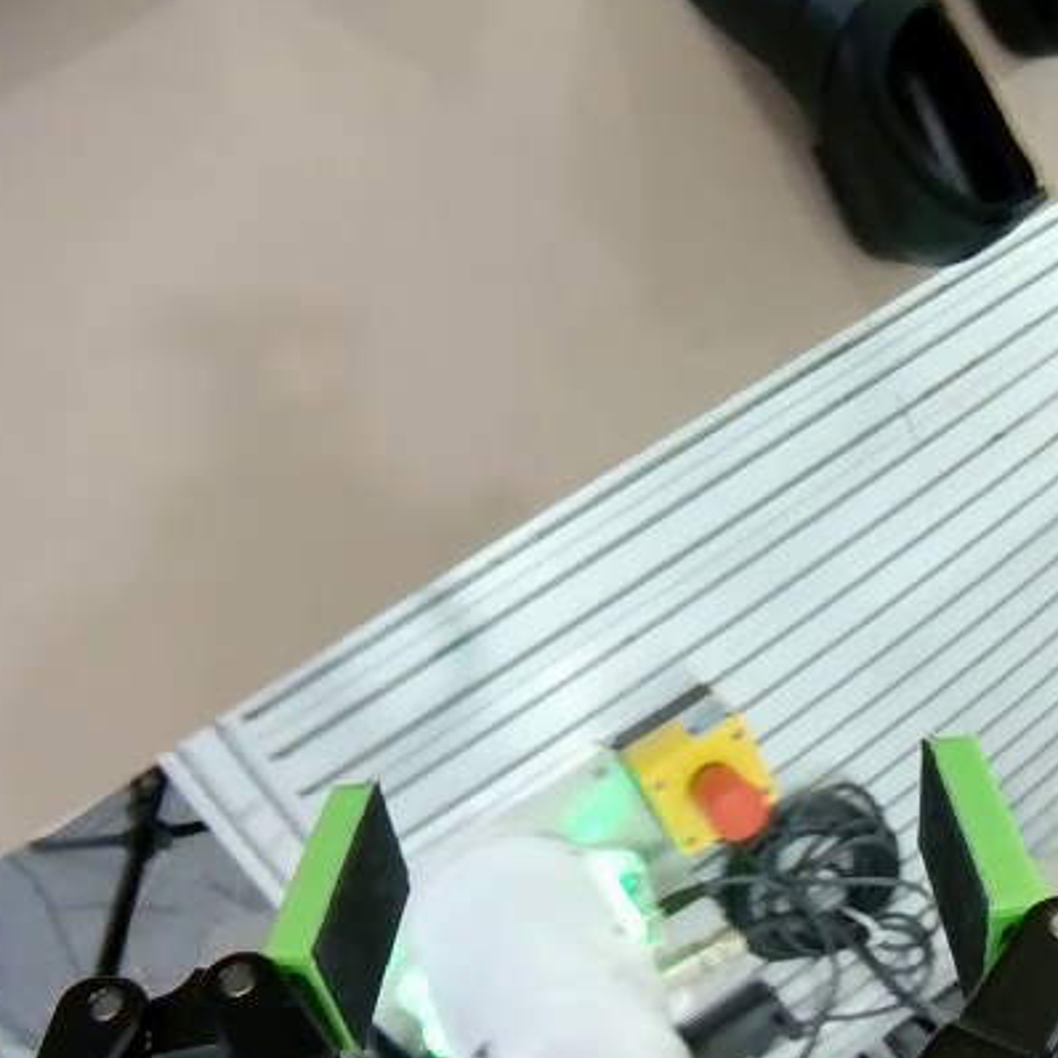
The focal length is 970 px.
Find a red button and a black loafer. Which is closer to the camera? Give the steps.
Red button: pixel (737, 809), depth ~ 54.6 cm
Black loafer: pixel (934, 179), depth ~ 37.7 cm
Depths: 37.7 < 54.6
Answer: black loafer
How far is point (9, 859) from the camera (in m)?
1.175
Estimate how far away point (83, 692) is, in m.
0.373
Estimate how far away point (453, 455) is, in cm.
41.5
